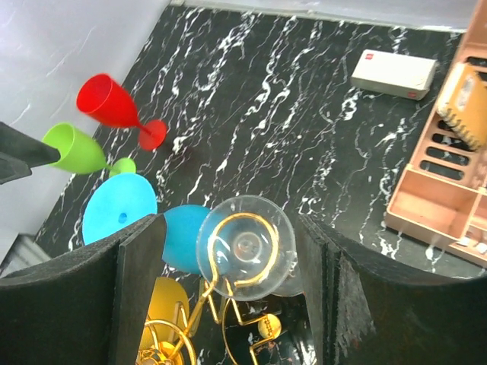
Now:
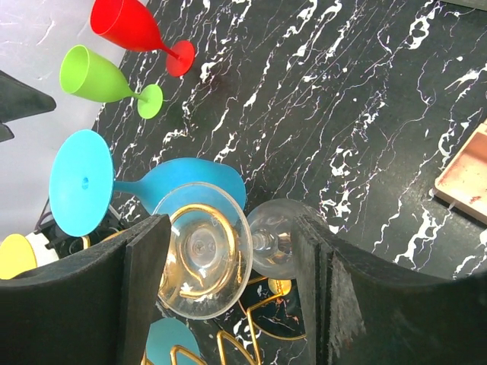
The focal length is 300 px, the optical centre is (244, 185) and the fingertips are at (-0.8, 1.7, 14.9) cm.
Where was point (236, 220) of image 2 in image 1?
[275, 219]
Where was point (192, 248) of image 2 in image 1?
[237, 248]
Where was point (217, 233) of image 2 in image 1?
[258, 233]
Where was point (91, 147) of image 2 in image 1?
[129, 186]
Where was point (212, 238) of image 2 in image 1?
[255, 238]
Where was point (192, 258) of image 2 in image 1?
[238, 255]
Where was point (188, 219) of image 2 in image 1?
[232, 226]
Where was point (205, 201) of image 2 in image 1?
[248, 208]
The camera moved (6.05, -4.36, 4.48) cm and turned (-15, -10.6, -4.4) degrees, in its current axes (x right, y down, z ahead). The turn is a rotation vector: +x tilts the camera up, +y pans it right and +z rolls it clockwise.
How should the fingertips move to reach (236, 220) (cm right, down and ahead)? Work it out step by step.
Same point in image 1: (275, 219)
Lens distortion: small
Corrected for the turn = (275, 219) rotated by (15, 10.6, 4.4) degrees = (334, 144)
Shift in x = 334 − 236 = 98 px
Pixels from centre = 334 − 244 = 90 px
Depth = (focal length × move right − pixels from centre × move ahead) ÷ shift = (300 × 6.05 − 90 × 4.48) ÷ 98 = (1815 − 403.2) ÷ 98 = 1411.8 ÷ 98 = 14.4 cm
Right of the camera = (x − centre x) × depth ÷ focal length = (236 − 244) × 14.4 ÷ 300 = -0.4 cm
Down from the camera = (y − centre y) × depth ÷ focal length = (220 − 185) × 14.4 ÷ 300 = 1.7 cm
From the fingertips = (right, down, depth) − fingertips = (-0.4, 1.7, 14.4) − (-0.8, 1.7, 14.9) = (0.4, 0.0, -0.5) cm
Would the fingertips close on that exact spot? yes
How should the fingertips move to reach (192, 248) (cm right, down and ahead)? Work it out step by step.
Same point in image 1: (237, 248)
Lens distortion: small
Corrected for the turn = (237, 248) rotated by (15, 10.6, 4.4) degrees = (291, 170)
Shift in x = 291 − 192 = 99 px
Pixels from centre = 291 − 244 = 47 px
Depth = (focal length × move right − pixels from centre × move ahead) ÷ shift = (300 × 6.05 − 47 × 4.48) ÷ 99 = (1815 − 210.56) ÷ 99 = 1604.44 ÷ 99 = 16.2 cm
Right of the camera = (x − centre x) × depth ÷ focal length = (192 − 244) × 16.2 ÷ 300 = -2.8 cm
Down from the camera = (y − centre y) × depth ÷ focal length = (248 − 185) × 16.2 ÷ 300 = 3.4 cm
From the fingertips = (right, down, depth) − fingertips = (-2.8, 3.4, 16.2) − (-0.8, 1.7, 14.9) = (-2.0, 1.7, 1.3) cm
Would the fingertips close on that exact spot? no
